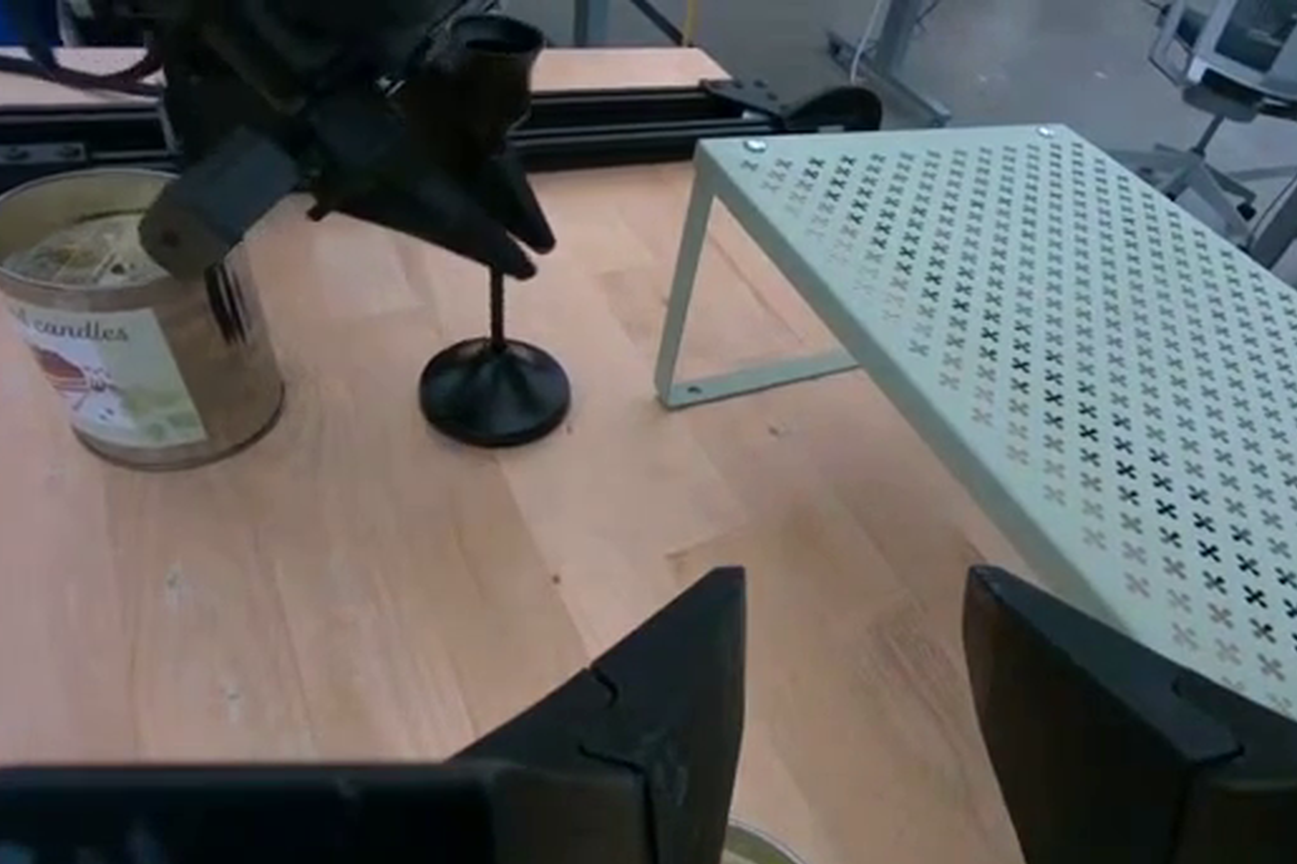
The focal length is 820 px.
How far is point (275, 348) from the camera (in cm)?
37.6
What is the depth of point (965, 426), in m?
0.232
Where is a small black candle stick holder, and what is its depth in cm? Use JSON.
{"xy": [497, 389], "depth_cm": 36.8}
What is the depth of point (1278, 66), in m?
2.229
